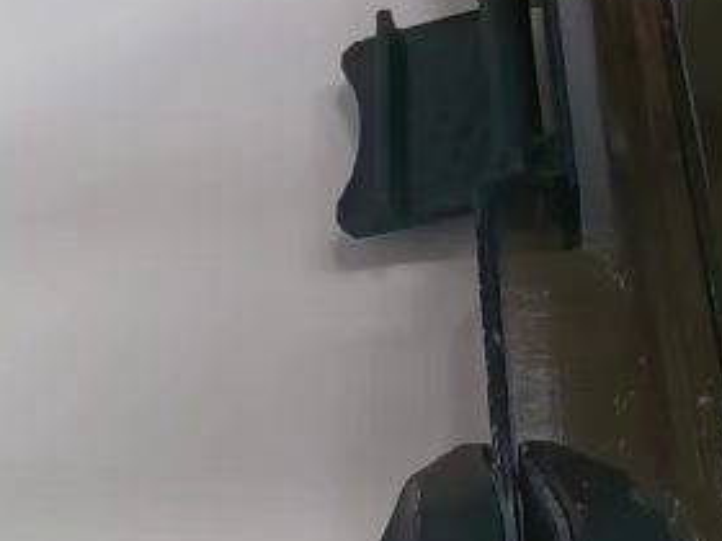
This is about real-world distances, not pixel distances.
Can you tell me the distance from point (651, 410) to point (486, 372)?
0.71 inches

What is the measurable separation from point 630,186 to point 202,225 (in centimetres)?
5.4

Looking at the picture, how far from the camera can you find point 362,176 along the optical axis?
129 mm

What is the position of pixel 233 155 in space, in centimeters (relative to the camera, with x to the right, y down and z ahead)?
(-1.7, -1.5, 14.1)

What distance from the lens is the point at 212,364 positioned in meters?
0.12

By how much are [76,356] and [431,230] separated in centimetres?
4.7

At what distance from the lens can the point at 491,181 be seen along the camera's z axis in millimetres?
117

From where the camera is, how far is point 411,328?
11.7 centimetres

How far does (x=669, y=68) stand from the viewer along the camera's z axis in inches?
5.32

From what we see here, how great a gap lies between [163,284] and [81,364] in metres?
0.01

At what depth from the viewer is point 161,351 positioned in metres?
0.12

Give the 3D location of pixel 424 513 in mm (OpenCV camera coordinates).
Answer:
(5, 19, 78)

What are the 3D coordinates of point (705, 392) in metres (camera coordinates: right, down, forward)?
(0.037, 0.013, 0.107)

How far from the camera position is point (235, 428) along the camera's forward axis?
115mm

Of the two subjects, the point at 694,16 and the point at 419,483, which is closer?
the point at 419,483

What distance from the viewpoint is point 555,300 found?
115mm

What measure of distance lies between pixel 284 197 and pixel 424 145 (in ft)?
0.07

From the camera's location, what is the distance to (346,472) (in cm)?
10.8

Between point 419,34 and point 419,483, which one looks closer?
point 419,483

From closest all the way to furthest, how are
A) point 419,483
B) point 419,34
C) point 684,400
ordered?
point 419,483 < point 684,400 < point 419,34

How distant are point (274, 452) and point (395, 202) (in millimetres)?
33

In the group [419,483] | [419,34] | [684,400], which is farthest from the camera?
[419,34]

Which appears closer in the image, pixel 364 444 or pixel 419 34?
pixel 364 444
